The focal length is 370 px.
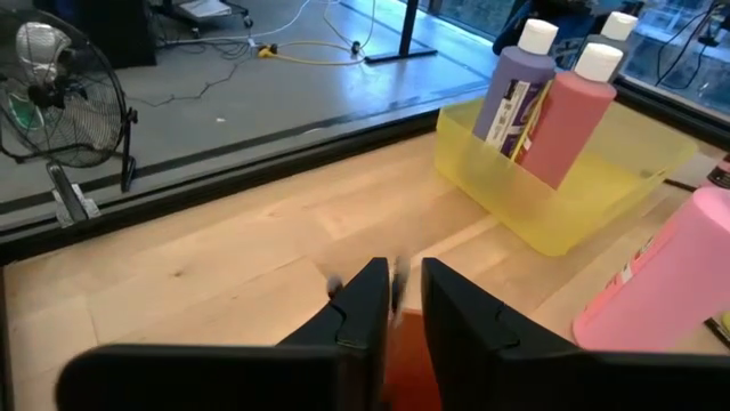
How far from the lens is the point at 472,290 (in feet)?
0.268

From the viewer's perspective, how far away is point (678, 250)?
20.1 centimetres

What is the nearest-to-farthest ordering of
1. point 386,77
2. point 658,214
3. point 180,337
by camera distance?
point 180,337, point 658,214, point 386,77

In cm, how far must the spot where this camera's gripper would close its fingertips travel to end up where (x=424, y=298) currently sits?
1.4

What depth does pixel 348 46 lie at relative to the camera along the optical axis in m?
3.074

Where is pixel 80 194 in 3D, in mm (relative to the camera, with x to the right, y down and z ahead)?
(-227, -12, 288)

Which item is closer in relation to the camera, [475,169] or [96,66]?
[475,169]

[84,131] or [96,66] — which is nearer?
[96,66]

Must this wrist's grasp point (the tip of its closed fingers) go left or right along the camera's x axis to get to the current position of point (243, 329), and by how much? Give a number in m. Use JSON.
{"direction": "left", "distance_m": 0.095}

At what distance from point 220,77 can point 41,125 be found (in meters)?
1.117

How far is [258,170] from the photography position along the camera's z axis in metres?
0.351

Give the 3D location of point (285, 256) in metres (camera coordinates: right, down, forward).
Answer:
(-0.067, 0.038, 0.301)

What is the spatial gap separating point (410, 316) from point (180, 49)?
2986mm

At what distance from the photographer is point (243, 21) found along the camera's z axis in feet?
10.064

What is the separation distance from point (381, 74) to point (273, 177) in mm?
2577

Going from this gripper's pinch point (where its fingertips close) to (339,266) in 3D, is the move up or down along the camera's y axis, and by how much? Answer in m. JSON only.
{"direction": "down", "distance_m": 0.027}

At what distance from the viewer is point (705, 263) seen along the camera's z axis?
0.191 meters

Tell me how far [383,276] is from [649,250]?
0.693 feet

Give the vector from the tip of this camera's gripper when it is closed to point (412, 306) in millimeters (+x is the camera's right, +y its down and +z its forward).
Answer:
(23, 55, 172)

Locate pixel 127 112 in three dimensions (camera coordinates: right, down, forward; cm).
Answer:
(-88.5, -35.5, 134.2)

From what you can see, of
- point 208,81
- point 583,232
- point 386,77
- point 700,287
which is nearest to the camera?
point 700,287

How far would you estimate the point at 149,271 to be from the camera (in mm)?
273

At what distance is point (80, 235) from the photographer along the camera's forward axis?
0.917 ft

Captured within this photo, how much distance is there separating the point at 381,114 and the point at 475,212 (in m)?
2.011

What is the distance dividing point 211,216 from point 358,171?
0.155 m

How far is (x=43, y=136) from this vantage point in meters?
1.449

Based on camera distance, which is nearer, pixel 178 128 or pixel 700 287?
pixel 700 287
